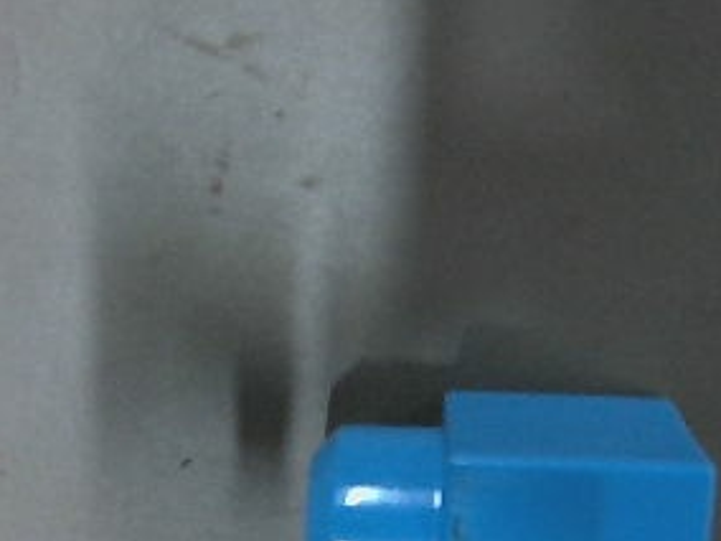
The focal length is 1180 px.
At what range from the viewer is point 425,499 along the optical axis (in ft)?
0.554

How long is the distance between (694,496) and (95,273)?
9.8 cm

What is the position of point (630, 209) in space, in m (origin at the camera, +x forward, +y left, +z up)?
(0.185, -0.043, 0.010)

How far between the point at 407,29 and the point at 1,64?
6.3 centimetres

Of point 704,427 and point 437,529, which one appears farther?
point 704,427

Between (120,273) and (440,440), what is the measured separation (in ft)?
0.191

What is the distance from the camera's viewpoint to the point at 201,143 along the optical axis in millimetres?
186

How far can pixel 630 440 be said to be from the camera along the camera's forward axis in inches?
6.68

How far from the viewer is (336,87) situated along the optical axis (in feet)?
0.602

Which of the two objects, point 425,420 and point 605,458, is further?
point 425,420

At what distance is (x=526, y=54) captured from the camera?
181 millimetres

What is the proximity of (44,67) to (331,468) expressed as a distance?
0.076 meters

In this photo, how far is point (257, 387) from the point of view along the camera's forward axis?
7.65 inches

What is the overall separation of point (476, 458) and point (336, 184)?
0.164 feet

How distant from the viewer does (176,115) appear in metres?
0.186

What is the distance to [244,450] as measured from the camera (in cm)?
19.7

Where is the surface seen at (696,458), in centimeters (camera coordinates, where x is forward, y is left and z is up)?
(16.4, -4.7, -2.6)

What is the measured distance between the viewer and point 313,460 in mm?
179

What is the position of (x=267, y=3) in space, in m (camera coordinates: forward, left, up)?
(0.181, 0.014, 0.041)

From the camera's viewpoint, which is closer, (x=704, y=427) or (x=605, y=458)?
(x=605, y=458)

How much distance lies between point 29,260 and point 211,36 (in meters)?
0.046
